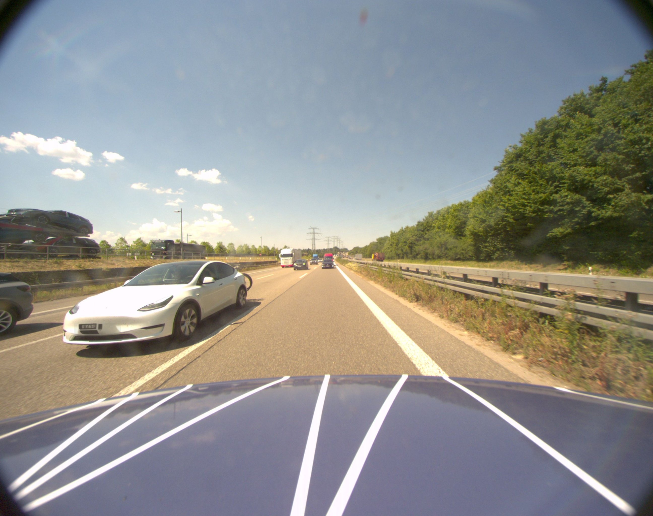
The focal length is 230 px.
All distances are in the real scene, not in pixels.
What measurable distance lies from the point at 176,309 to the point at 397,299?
7.31m

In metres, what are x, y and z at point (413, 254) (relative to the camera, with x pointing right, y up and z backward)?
(27.23, 1.96, -73.27)

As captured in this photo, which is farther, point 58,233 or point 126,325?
point 58,233

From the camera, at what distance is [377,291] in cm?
1102

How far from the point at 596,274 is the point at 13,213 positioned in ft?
156

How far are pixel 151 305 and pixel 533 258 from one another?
39211 mm

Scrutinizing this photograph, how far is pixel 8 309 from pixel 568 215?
38.8 meters

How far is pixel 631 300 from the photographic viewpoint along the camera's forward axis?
122 inches

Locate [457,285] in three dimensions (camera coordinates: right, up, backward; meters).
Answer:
(4.42, -0.86, -7.81)

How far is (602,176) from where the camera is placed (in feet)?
68.9

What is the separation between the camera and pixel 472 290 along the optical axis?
6.25 metres

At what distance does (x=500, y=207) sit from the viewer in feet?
104

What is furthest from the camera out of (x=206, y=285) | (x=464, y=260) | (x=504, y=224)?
(x=464, y=260)

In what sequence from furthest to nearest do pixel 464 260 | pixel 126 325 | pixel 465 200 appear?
pixel 465 200 > pixel 464 260 > pixel 126 325

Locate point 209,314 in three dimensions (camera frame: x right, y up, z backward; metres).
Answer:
(-2.84, -1.30, -5.52)

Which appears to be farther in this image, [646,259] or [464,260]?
[464,260]

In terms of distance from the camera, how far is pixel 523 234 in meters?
31.8

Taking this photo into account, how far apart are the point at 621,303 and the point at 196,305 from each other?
7.14 m

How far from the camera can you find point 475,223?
38.8 m

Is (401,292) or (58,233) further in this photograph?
(58,233)

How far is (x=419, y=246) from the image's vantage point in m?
66.2

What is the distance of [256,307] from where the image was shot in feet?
27.3

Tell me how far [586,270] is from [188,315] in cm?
3362
